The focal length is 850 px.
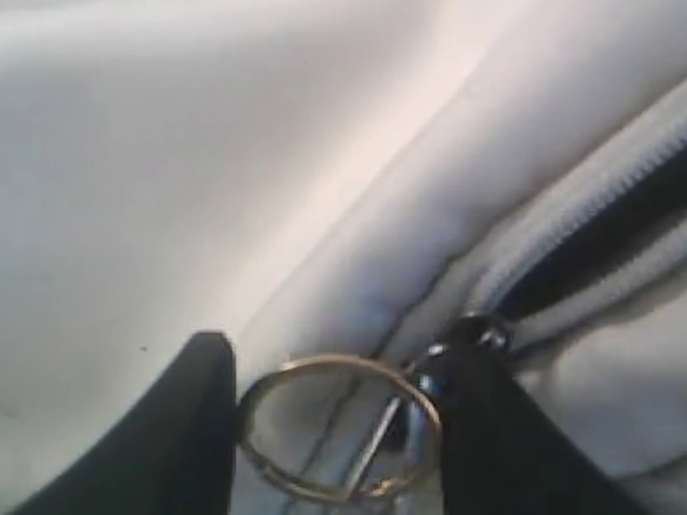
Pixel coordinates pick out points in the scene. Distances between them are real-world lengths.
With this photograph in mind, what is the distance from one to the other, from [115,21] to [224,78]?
0.096 feet

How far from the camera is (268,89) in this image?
18.2 centimetres

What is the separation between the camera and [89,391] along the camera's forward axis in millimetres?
196

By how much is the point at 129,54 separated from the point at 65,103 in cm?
1.9

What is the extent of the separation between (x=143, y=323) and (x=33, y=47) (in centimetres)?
6.7

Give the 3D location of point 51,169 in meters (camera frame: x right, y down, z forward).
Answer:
(-0.066, -0.020, 0.193)

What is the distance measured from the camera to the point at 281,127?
18.3 centimetres

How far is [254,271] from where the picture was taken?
18.5 cm

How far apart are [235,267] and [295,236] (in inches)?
0.66

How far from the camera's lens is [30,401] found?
199mm

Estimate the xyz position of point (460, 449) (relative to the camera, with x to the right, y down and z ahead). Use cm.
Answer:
(1.3, 2.2, 9.9)

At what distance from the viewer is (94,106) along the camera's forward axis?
0.190m

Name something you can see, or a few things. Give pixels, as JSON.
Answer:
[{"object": "metal ring", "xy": [340, 363]}]

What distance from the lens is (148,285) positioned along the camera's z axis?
0.631 feet

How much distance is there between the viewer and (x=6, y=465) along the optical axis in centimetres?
19.8
